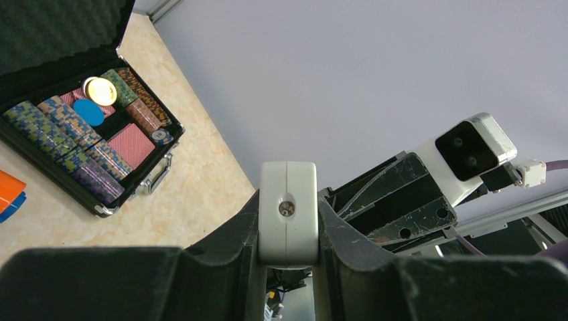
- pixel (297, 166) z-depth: 0.099m
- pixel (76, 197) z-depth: 0.422m
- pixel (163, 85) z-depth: 0.747m
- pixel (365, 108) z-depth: 0.835m
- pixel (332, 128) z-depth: 0.875m
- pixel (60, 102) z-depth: 0.427m
